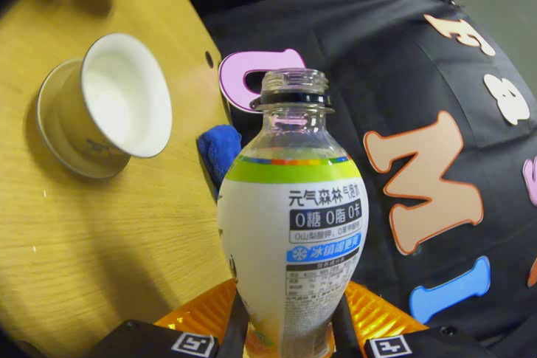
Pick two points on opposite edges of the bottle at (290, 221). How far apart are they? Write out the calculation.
Real span ≈ 5.9 cm
Edges: (217, 221), (366, 221)
Span in pixels = 366 - 217 = 149 px
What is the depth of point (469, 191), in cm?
62.6
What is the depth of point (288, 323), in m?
0.090
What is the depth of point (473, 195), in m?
0.624
